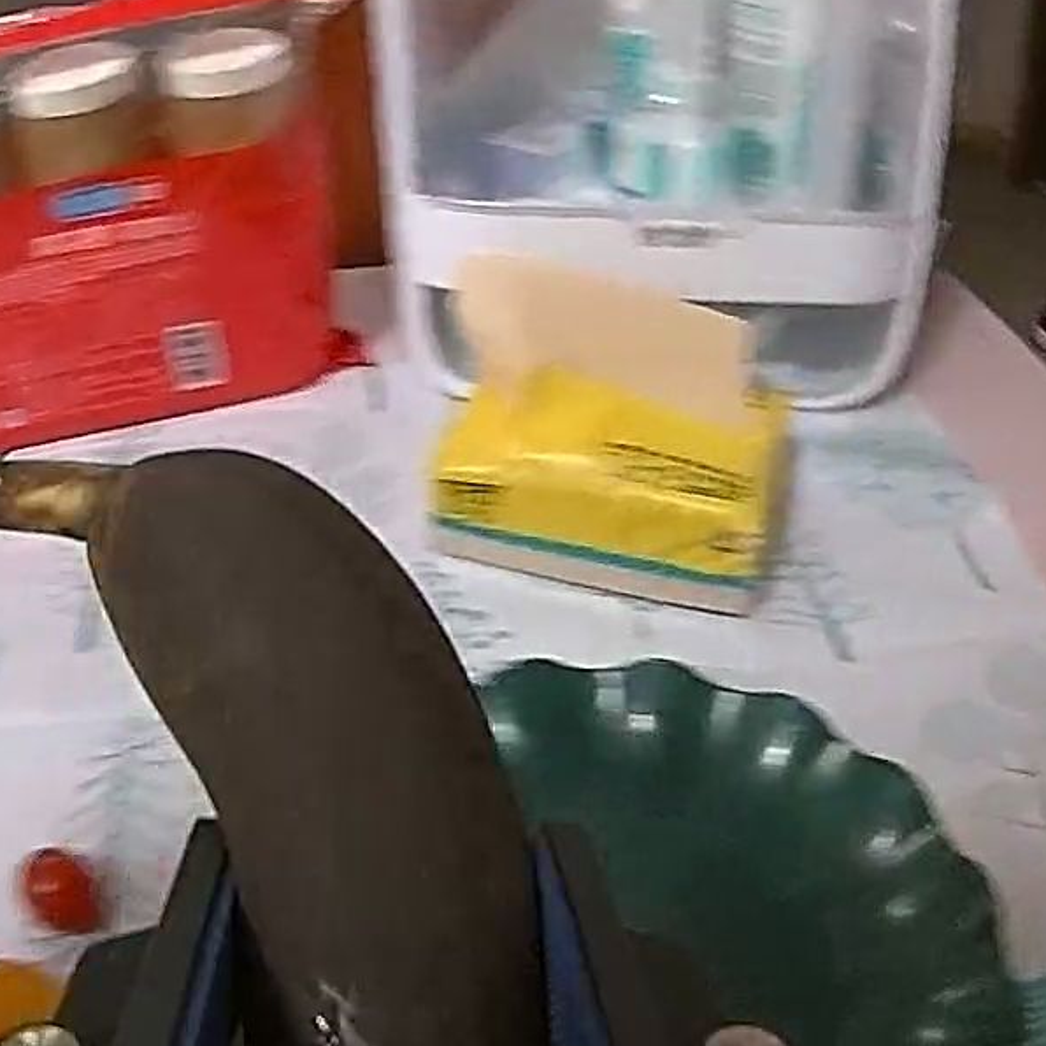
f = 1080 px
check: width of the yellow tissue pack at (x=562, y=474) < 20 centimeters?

yes

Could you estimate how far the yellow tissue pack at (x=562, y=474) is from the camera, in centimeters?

roughly 40.3 centimeters

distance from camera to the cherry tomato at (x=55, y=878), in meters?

roughly 0.316 meters

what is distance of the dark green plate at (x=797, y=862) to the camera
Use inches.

roughly 12.3 inches

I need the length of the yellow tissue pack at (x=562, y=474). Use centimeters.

roughly 13.5 centimeters

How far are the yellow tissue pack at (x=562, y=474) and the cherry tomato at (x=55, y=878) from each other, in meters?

roughly 0.233 meters

